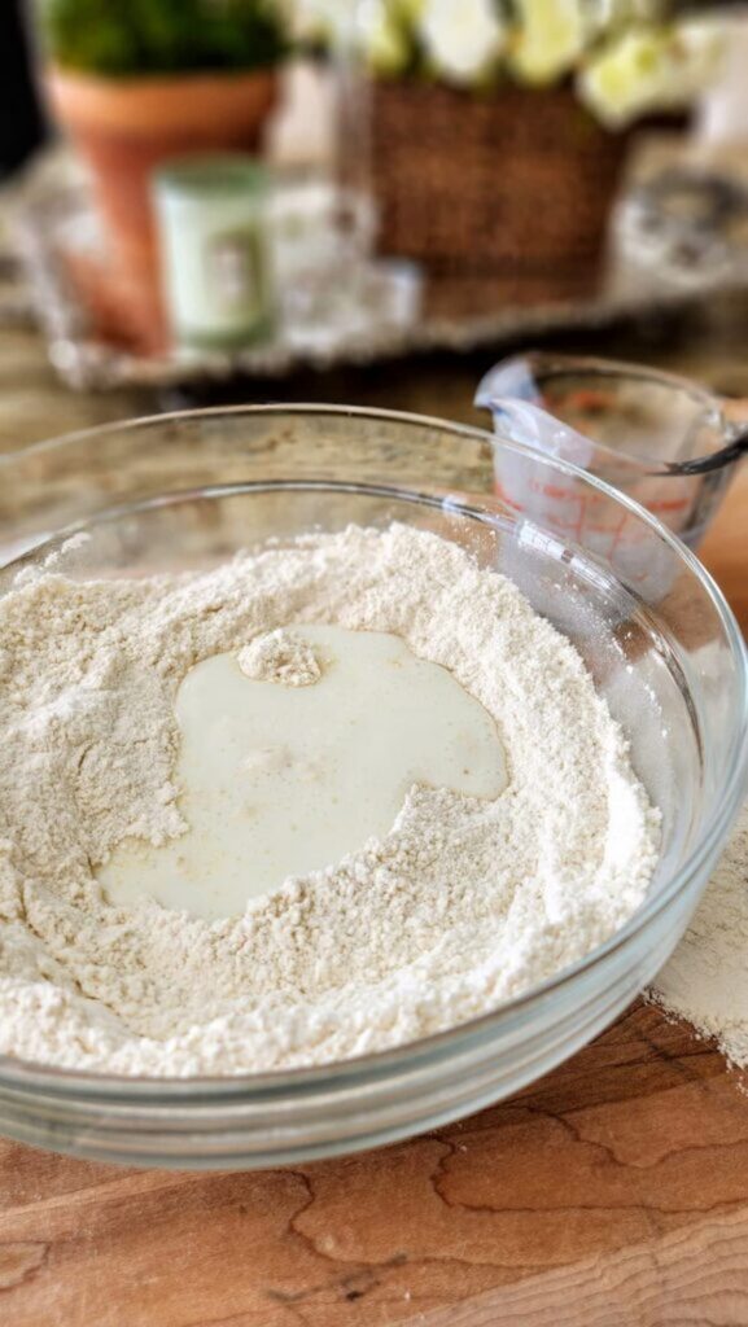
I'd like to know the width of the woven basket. about 6.5 inches
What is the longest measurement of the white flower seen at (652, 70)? about 3.5 inches
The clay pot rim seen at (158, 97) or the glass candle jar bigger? the clay pot rim
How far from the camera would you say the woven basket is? about 46.8 inches
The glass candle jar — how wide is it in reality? about 2.7 inches
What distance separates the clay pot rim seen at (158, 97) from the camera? about 45.2 inches
